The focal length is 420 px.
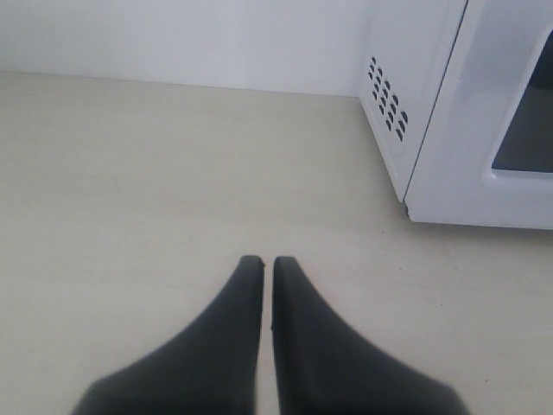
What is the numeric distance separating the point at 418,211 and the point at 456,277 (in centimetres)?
6.2

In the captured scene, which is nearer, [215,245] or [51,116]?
[215,245]

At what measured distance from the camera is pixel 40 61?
0.621m

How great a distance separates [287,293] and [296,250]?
287 millimetres

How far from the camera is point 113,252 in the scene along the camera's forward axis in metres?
0.364

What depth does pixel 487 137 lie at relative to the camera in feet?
1.088

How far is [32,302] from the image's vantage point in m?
0.318

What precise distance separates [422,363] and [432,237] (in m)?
0.137

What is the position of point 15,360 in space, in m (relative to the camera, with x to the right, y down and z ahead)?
(-0.169, 0.112, 0.280)

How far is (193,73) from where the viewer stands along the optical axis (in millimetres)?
631

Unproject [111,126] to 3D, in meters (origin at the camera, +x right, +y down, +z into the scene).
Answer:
(-0.205, -0.077, 0.537)

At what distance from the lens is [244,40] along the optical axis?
0.602 m

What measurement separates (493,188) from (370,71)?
25.7cm

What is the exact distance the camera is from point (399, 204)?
440 millimetres

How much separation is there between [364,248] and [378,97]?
0.211 meters

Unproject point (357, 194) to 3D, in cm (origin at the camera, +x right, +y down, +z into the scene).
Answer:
(8.8, 0.6, 45.2)

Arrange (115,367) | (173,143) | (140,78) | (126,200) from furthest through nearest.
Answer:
(140,78), (173,143), (126,200), (115,367)

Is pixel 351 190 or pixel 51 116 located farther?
pixel 51 116

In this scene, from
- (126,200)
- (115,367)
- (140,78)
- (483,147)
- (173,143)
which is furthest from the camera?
(140,78)

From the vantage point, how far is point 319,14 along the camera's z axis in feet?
1.904

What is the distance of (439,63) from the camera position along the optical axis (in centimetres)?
33.9

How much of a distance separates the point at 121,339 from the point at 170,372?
0.873 feet
